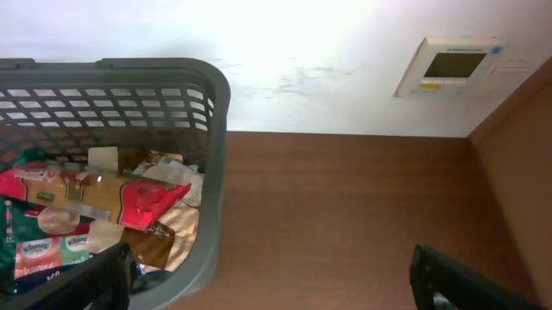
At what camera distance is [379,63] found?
1.557ft

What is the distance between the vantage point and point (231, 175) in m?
0.596

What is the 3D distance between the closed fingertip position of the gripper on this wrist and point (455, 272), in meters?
0.053

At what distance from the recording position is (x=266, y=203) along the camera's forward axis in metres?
0.563

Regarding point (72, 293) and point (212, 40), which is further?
point (212, 40)

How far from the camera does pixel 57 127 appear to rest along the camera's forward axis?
46.0cm

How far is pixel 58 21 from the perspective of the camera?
0.417 m

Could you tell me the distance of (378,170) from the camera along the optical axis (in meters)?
0.606

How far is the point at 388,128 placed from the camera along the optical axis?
0.635 metres

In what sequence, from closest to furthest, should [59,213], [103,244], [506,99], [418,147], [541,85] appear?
[103,244] → [59,213] → [541,85] → [506,99] → [418,147]

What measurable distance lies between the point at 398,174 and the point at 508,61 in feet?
0.894

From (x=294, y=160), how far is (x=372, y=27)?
11.97 inches

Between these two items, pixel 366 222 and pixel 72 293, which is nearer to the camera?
pixel 72 293

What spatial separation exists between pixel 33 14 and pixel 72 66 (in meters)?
0.126

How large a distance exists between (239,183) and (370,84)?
1.060 ft

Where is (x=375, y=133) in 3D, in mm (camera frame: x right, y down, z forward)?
(238, -49, 652)

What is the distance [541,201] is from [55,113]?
820mm

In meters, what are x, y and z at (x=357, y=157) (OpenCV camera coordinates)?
(0.187, 0.007, 0.623)

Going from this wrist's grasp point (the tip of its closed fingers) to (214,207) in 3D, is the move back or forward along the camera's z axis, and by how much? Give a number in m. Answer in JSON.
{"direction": "forward", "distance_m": 0.181}

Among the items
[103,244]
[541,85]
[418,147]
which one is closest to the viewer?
[103,244]

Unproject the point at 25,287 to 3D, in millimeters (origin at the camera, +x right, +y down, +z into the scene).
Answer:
(-328, 176, 367)

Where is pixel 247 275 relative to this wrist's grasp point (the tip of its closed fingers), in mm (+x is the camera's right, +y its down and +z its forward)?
(-45, 179, 397)

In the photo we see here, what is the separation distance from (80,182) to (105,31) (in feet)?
0.769

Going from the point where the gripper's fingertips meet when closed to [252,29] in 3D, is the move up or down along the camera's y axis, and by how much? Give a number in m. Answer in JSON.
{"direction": "up", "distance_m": 0.225}

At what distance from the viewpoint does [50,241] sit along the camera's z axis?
0.393 meters

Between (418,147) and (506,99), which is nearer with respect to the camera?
(506,99)

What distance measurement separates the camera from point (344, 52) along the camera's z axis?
45.9 centimetres
